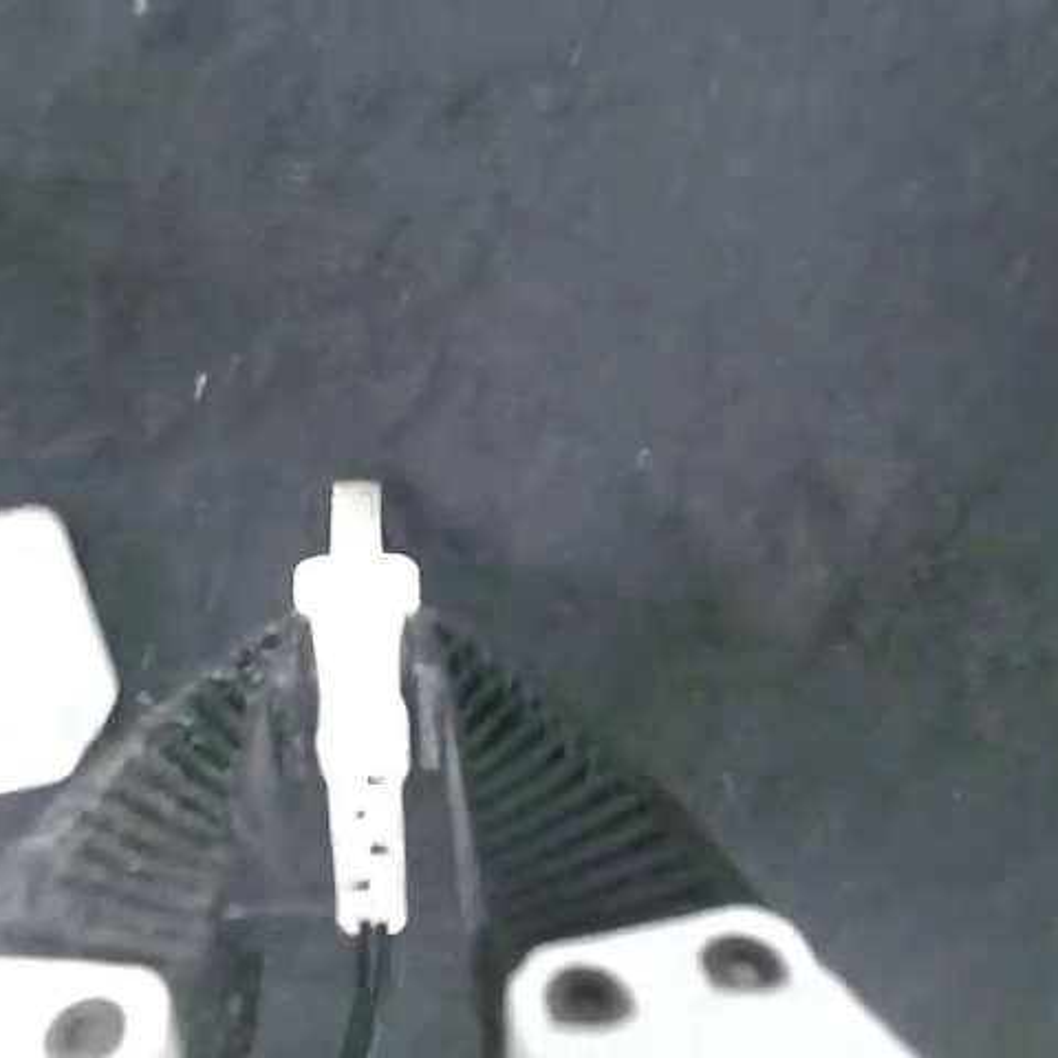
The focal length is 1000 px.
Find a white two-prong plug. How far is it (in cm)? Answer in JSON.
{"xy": [358, 664], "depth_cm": 12.1}
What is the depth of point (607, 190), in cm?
12.3
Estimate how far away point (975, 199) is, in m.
0.126
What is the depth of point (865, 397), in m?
0.132
